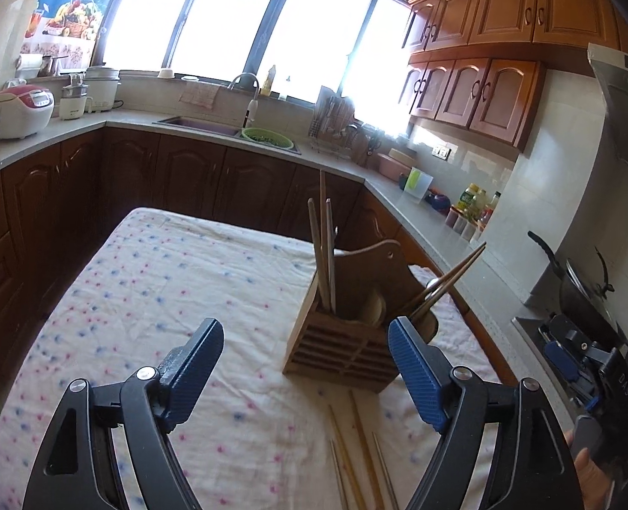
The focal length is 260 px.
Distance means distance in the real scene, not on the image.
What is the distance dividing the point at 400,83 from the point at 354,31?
0.541 meters

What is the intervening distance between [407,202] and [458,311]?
0.711 m

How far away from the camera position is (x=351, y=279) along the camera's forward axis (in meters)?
0.300

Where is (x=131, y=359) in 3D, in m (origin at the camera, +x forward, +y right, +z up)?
(0.232, -0.206, -0.121)

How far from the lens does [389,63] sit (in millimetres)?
1582

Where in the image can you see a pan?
[582,287]

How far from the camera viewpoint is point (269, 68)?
54.18 inches

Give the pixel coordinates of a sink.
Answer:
(196,124)

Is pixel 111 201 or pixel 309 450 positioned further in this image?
pixel 111 201

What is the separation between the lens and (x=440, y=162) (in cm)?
153.2

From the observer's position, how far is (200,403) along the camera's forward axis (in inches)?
9.03

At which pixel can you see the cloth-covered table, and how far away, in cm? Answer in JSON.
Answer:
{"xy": [166, 312], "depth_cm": 31.1}

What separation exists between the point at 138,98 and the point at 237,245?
65.77 inches

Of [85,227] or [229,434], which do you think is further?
[85,227]

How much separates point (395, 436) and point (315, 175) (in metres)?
1.190

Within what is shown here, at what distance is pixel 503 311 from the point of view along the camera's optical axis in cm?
55.7

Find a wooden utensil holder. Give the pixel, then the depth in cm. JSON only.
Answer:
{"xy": [346, 338], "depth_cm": 26.8}

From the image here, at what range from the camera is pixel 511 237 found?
0.765 m

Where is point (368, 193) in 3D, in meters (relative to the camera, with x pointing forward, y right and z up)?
(1.244, 0.266, 0.296)

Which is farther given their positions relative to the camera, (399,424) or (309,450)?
(399,424)

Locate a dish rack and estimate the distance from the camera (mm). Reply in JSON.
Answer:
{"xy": [338, 128], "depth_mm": 1475}

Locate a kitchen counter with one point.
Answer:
[441,231]

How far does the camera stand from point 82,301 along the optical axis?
251 mm
